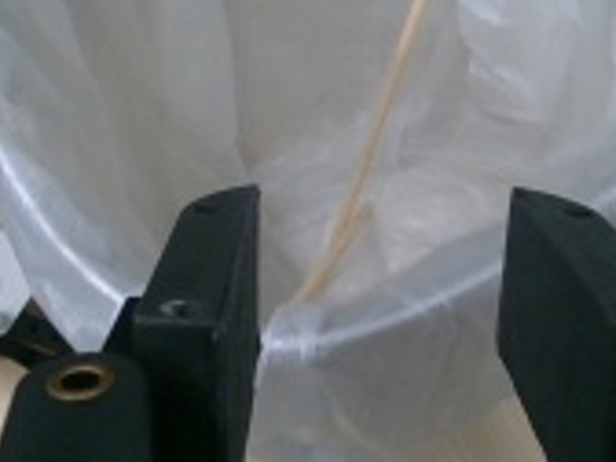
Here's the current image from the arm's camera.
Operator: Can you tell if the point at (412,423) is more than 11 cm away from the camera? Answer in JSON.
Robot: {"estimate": true}
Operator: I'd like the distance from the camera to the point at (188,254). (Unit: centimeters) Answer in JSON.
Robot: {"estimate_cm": 9}
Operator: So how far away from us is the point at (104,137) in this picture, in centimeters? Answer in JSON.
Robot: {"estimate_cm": 27}
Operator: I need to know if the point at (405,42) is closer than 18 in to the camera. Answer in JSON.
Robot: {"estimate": true}
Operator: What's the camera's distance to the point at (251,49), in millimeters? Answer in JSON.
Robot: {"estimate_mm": 348}
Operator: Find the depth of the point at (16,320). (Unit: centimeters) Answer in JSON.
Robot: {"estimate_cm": 29}
